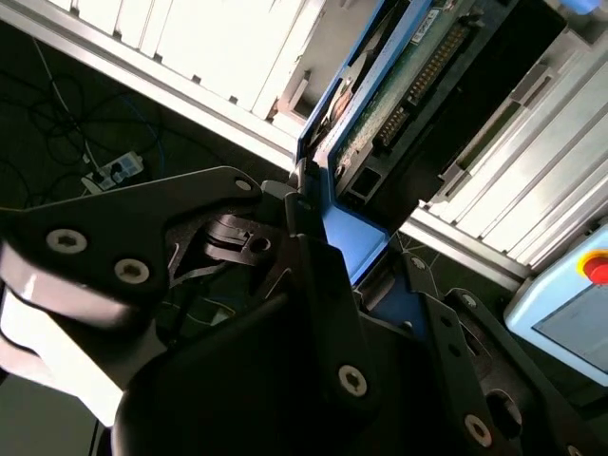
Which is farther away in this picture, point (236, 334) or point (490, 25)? point (490, 25)
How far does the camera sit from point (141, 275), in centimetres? 7.0 cm
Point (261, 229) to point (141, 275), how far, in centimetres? 4.3 cm
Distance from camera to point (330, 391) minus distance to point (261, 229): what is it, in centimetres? -4.6 cm
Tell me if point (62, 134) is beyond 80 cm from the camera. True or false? true
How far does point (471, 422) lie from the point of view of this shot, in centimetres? 7.2 cm
